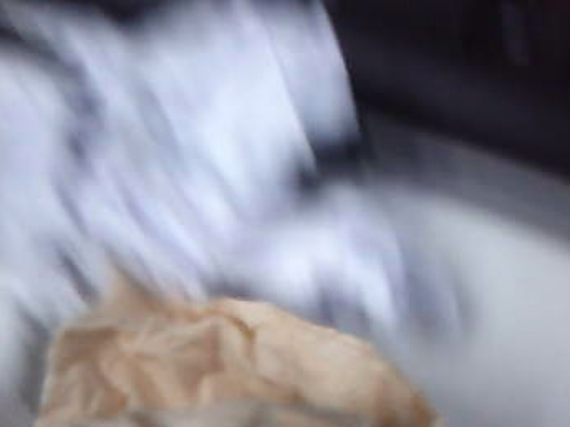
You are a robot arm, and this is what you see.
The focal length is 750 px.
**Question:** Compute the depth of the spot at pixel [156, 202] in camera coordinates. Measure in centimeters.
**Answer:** 17.2

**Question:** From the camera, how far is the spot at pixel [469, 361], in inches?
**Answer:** 5.9

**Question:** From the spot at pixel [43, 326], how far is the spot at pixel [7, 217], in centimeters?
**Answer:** 3.0

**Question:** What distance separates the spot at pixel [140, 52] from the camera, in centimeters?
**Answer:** 17.5

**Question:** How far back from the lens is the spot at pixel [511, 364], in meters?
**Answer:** 0.150

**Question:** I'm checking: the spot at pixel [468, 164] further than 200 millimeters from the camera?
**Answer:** nope

